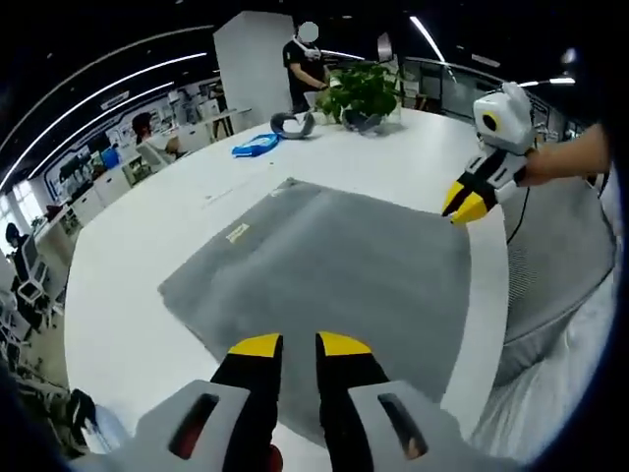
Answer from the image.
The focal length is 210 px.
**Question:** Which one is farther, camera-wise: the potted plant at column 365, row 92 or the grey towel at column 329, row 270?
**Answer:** The potted plant, it's more distant.

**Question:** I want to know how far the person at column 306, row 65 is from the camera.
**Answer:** Around 121 cm.

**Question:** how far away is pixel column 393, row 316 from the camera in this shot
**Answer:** Its depth is about 20 cm.

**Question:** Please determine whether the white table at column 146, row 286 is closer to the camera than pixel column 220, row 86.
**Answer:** Yep

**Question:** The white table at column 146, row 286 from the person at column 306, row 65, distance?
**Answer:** Straight line: 174 cm.

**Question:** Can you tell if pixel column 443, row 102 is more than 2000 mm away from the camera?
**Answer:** Yep

